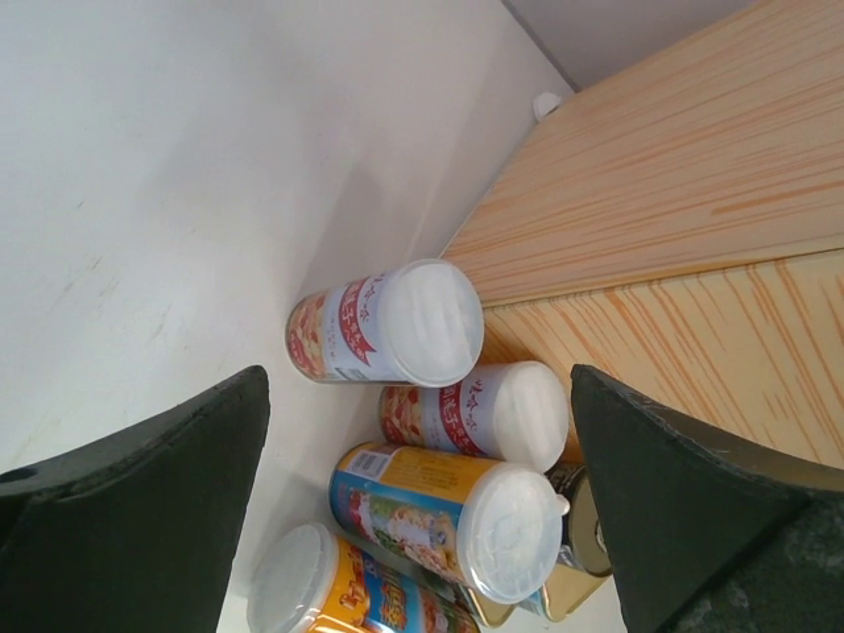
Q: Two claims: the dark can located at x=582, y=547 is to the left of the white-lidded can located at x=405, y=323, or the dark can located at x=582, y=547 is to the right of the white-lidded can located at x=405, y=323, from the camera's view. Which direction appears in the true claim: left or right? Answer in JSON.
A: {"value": "right"}
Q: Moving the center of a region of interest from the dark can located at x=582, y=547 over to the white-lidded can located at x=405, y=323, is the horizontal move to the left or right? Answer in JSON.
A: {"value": "left"}
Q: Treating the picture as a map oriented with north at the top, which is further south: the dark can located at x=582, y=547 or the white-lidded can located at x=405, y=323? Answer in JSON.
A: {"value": "the dark can"}
